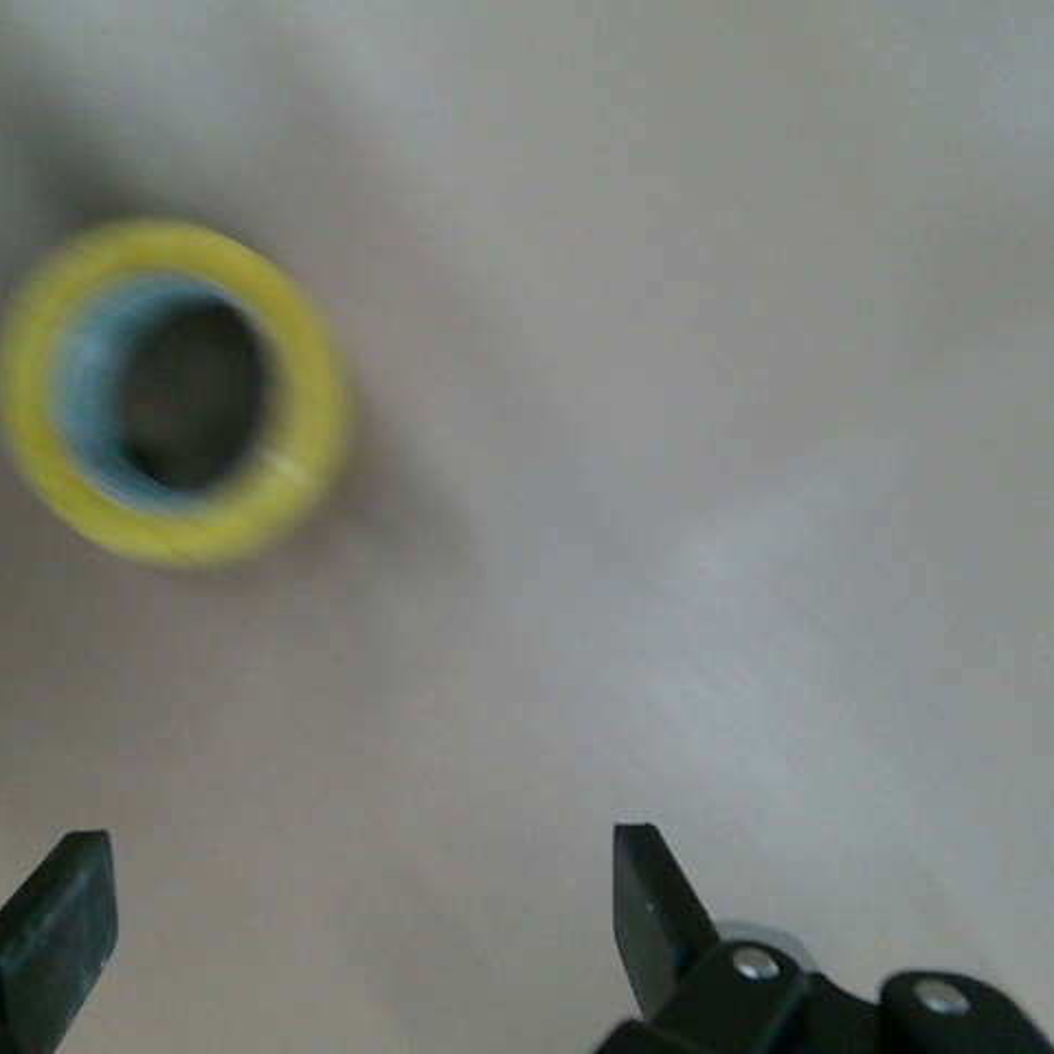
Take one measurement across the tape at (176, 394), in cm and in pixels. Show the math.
Actual span ≈ 11.2 cm
Opposite edges: (55, 508), (285, 279)
Span in pixels = √((285 - 55)² + (508 - 279)²) = 325 px
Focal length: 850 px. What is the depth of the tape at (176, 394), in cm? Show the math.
Distance from the camera = focal length × actual span / span in pixels = 850 × 11.2 / 325 = 29.3 cm
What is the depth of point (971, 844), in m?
0.344
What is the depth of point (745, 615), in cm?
33.5
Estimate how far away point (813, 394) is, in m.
0.325
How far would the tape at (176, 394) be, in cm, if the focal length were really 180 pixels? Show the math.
Distance from the camera = focal length × actual span / span in pixels = 180 × 11.2 / 325 = 6.2 cm
